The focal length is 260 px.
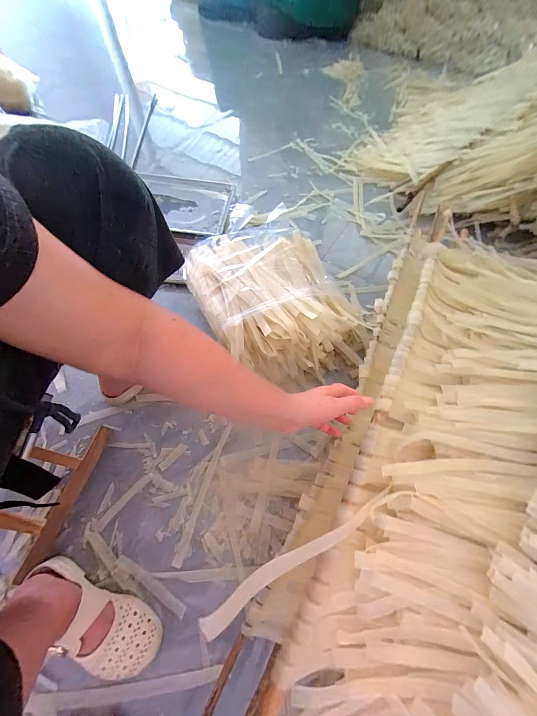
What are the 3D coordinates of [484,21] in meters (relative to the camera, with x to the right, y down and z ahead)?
(1.177, -1.838, 1.430)

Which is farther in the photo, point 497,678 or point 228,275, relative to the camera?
point 228,275

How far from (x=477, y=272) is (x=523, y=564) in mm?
595

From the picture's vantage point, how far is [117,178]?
0.978ft

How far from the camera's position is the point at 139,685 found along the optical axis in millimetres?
412

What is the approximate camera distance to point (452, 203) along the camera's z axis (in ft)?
2.902

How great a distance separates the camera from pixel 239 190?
3.395ft

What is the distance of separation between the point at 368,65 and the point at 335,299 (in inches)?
91.35

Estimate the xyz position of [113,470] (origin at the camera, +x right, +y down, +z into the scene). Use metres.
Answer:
(-0.324, 0.235, 0.547)

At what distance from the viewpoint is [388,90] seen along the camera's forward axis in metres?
1.552

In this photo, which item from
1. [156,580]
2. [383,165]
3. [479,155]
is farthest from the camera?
[383,165]

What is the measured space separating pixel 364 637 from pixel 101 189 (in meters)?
0.613

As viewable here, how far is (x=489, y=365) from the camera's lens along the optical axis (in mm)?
516

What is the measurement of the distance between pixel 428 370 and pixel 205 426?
0.480 m

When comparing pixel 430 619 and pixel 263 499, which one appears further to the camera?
pixel 263 499

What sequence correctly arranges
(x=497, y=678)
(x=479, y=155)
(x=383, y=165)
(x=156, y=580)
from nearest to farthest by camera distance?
(x=497, y=678) < (x=156, y=580) < (x=479, y=155) < (x=383, y=165)

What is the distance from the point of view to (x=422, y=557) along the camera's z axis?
36.1 cm

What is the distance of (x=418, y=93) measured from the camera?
1.293 meters

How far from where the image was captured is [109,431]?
55.4cm

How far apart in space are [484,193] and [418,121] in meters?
0.591

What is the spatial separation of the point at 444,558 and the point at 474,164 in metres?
1.142

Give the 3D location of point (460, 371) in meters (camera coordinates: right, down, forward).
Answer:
(0.374, 0.026, 0.510)

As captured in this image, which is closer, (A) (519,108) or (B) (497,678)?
(B) (497,678)
